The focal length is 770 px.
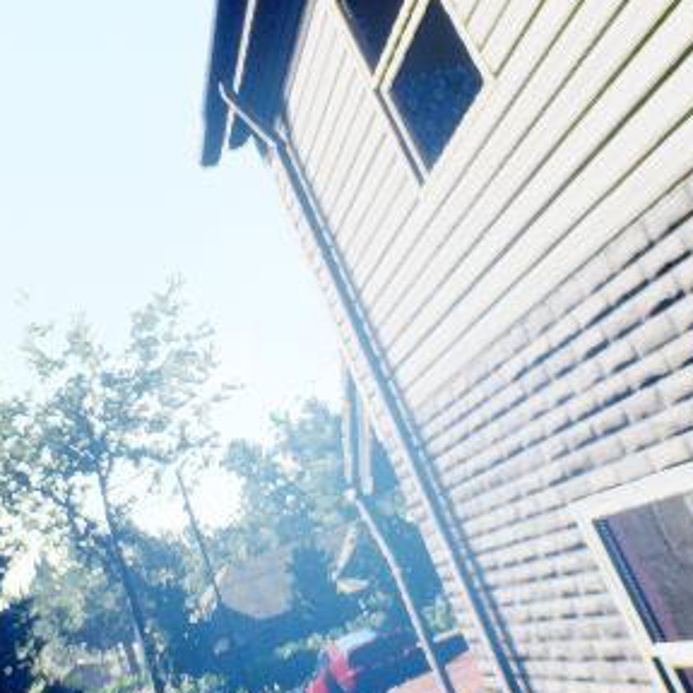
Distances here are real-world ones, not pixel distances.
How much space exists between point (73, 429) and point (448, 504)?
35.6m

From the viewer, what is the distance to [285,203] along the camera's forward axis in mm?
6895

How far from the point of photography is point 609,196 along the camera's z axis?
345 cm

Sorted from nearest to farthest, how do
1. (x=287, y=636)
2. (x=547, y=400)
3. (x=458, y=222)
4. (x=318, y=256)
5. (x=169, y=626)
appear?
(x=547, y=400) → (x=458, y=222) → (x=318, y=256) → (x=169, y=626) → (x=287, y=636)

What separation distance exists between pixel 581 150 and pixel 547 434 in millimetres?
1528

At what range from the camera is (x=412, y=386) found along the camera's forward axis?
18.4 feet

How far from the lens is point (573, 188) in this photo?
3.63 m

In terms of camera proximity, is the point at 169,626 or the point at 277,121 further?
the point at 169,626

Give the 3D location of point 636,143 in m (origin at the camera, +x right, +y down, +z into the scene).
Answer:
(1.10, -0.79, 3.25)

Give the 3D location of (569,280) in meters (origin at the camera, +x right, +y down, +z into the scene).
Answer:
(1.00, -0.31, 3.82)

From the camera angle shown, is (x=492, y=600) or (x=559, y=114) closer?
(x=559, y=114)

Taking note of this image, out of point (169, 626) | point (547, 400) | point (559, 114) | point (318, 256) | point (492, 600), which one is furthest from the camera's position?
point (169, 626)

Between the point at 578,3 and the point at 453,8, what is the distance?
859 mm

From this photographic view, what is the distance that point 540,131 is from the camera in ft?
12.2

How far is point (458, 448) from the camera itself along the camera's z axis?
5259mm

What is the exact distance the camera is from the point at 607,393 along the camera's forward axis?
3800 millimetres

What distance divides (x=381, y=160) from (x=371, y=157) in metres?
0.13

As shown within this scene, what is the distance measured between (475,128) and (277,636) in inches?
1977

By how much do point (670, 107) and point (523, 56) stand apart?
0.84 m

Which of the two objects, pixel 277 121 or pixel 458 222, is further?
pixel 277 121

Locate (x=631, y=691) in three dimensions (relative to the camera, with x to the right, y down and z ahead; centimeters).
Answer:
(144, 180, 427)

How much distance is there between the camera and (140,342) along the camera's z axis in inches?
1587

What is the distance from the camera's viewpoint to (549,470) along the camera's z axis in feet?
14.4
